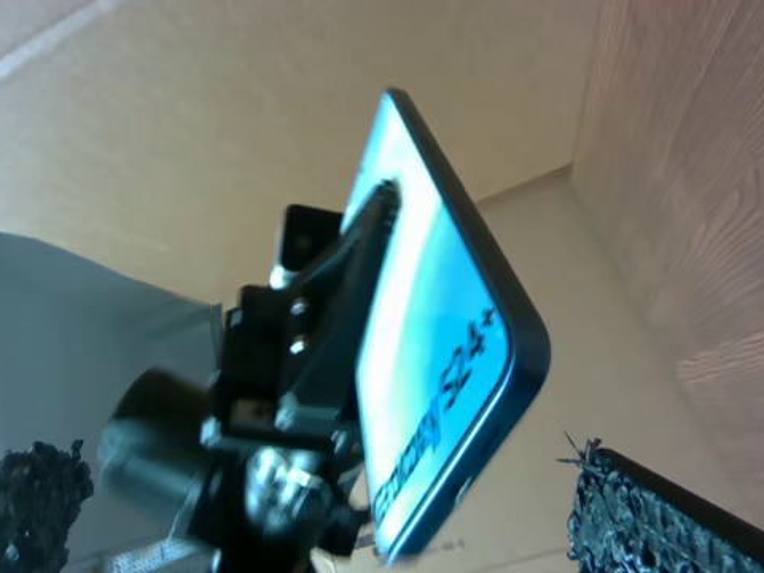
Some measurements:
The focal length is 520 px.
Operator: Report the distance the phone at pixel <440, 319> lies ahead of the fingertips along the gripper's heading.
A: 3.2 centimeters B: 1.5 centimeters C: 0.7 centimeters D: 7.0 centimeters
Robot: A: 3.2 centimeters
Operator: To center the gripper's aim on the phone at pixel <440, 319>, which vertical direction in the camera picture?
A: down B: up
Robot: B: up
Operator: how far left or right do the fingers have to go to be in line with the phone at pixel <440, 319>
A: 2.4 centimeters right B: 2.4 centimeters left
Robot: A: 2.4 centimeters right
